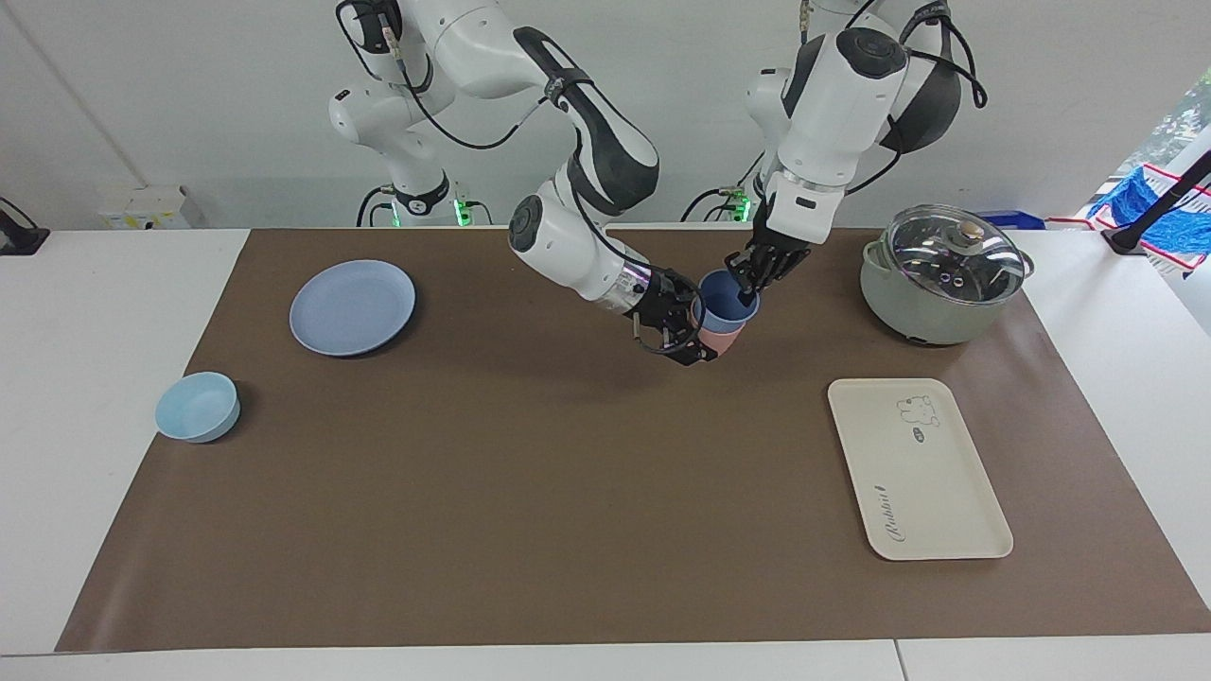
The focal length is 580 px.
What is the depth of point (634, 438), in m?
0.963
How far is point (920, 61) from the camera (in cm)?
61.3
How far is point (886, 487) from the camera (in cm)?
91.4
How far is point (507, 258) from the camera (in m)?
1.197
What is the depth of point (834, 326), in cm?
110.1
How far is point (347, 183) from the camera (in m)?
1.870
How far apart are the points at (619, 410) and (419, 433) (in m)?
0.334
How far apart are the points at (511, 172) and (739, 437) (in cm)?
125.5
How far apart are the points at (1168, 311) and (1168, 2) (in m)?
0.986
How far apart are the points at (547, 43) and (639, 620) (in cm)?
76.4
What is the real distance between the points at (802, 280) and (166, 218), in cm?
194.4
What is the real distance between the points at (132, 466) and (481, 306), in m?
0.605
